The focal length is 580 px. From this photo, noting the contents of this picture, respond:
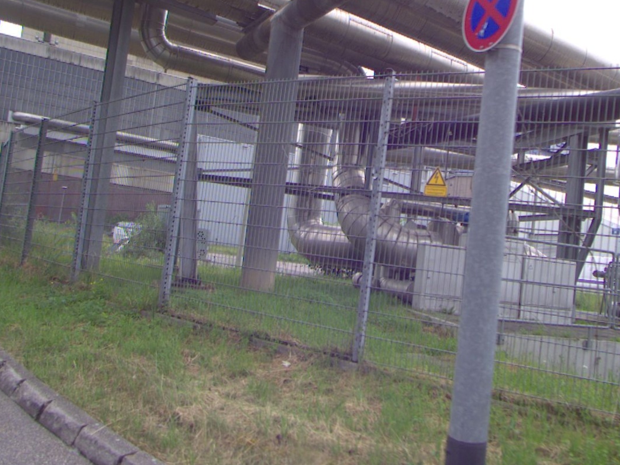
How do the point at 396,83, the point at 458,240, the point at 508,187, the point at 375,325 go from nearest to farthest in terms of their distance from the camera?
the point at 508,187, the point at 396,83, the point at 375,325, the point at 458,240

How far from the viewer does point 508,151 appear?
2770mm

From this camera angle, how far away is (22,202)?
35.7 ft

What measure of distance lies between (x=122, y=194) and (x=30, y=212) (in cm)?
369

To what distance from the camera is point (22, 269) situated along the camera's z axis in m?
8.98

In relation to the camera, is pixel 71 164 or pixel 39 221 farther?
pixel 39 221

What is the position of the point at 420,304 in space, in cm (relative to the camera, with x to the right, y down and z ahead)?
(188, 118, 973)

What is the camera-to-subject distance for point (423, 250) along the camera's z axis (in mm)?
9955

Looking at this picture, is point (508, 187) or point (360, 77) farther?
point (360, 77)

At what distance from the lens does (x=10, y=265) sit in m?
10.4

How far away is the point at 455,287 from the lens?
987 centimetres

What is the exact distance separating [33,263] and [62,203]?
1.51 metres

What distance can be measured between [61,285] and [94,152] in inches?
73.9

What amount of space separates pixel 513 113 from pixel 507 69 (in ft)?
0.68

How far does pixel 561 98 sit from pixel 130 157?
5.11 meters

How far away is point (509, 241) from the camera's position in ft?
9.07

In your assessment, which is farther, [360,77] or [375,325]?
[375,325]

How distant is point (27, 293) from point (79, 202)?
134 centimetres

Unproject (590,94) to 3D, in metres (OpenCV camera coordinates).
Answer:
(2.13, -1.01, 4.22)

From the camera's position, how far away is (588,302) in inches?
743

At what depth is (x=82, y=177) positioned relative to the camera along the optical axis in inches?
330

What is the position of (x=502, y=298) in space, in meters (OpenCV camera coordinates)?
(0.95, 0.32, 2.80)

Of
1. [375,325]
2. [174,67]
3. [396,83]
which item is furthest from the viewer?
[174,67]
